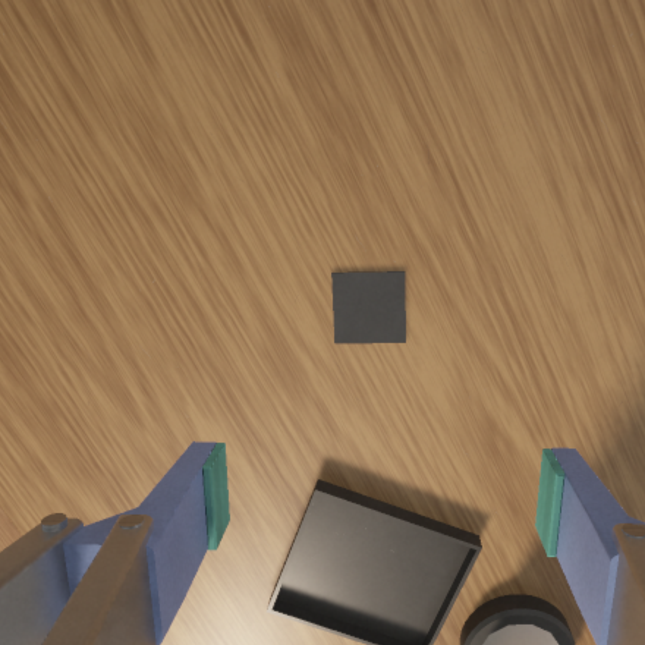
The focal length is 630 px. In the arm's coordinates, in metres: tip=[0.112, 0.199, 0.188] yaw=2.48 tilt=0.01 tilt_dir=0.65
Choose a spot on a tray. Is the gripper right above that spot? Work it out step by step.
Tray: pixel (373, 572)
Going straight down, the gripper lands at: (387, 284)
Gap right in the image ≈ -0.008 m
Gap up in the image ≈ -0.228 m
Image right, in the arm's axes = (cos(yaw), sin(yaw)) = (cos(2.48), sin(2.48)) = (-0.789, 0.614)
Image up, in the arm's axes = (-sin(yaw), cos(yaw)) = (-0.614, -0.789)
Move = gap right · image right + gap up · image up = -0.008 · (-0.789, 0.614) + (-0.228) · (-0.614, -0.789) = (0.146, 0.175) m
Target = tip + move = (0.112, 0.199) + (0.146, 0.175) = (0.258, 0.374) m
Length of the move = √(0.146² + 0.175²) = 0.228 m
Lined up (within 0.02 m)? 0.228 ≥ 0.02, so no
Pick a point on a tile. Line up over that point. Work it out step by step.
Tile: pixel (370, 307)
Going straight down, the gripper lands at: (387, 284)
Gap right in the image ≈ -0.012 m
Gap up in the image ≈ -0.016 m
Image right, in the arm's axes = (cos(yaw), sin(yaw)) = (cos(2.48), sin(2.48)) = (-0.789, 0.614)
Image up, in the arm's axes = (-sin(yaw), cos(yaw)) = (-0.614, -0.789)
Move = gap right · image right + gap up · image up = -0.012 · (-0.789, 0.614) + (-0.016) · (-0.614, -0.789) = (0.019, 0.005) m
Target = tip + move = (0.112, 0.199) + (0.019, 0.005) = (0.131, 0.204) m
Length of the move = √(0.019² + 0.005²) = 0.01965 m
Lined up to begin with (within 0.02 m)? 0.01965 < 0.02, so yes
